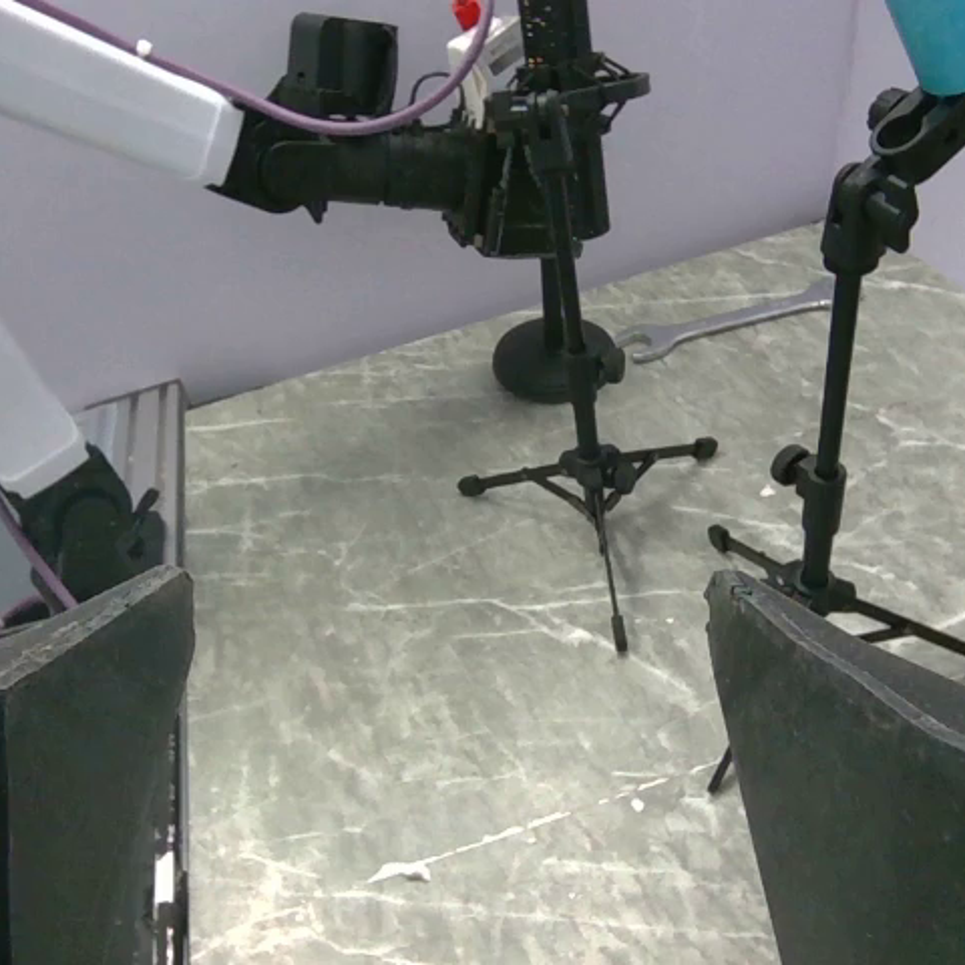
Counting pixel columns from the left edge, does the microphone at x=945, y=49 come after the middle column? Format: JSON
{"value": "yes"}
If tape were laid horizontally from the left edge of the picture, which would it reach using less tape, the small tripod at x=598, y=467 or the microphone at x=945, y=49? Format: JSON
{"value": "the small tripod"}
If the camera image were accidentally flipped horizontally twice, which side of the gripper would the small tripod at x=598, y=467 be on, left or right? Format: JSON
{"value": "right"}
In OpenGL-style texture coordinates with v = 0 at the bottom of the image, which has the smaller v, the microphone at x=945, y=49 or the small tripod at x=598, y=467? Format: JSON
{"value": "the small tripod"}
